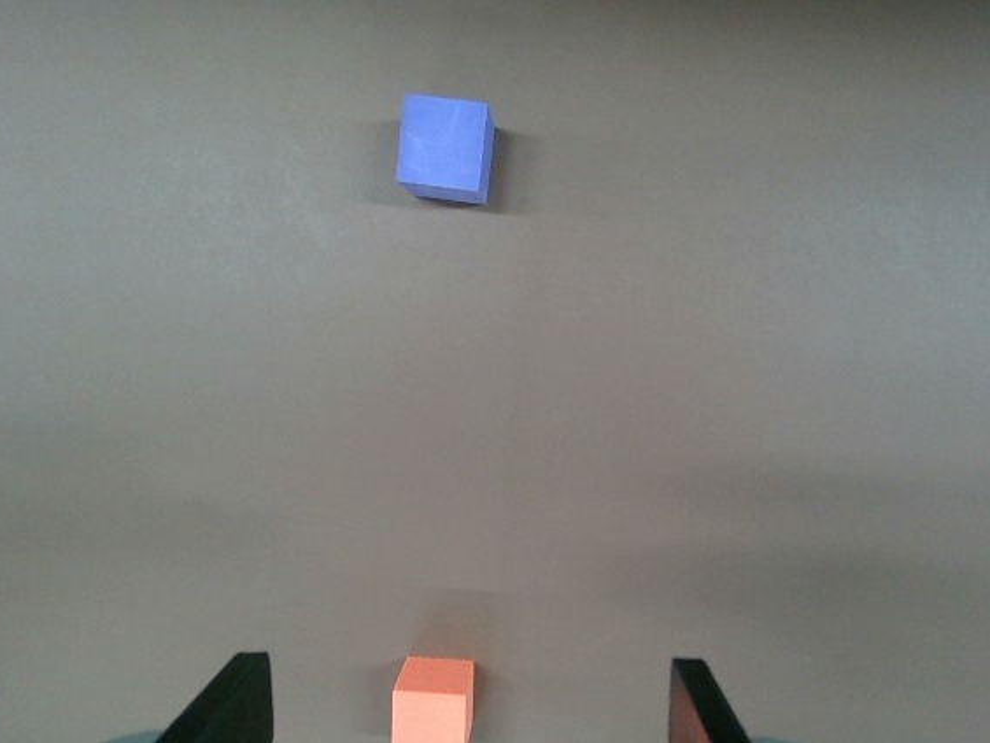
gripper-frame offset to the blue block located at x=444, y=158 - Left: 4.0 cm; up: 20.9 cm; forward: 34.0 cm
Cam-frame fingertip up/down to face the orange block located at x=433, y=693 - Down
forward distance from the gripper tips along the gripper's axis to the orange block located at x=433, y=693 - 36.3 cm
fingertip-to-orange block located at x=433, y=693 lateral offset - Left: 5.7 cm
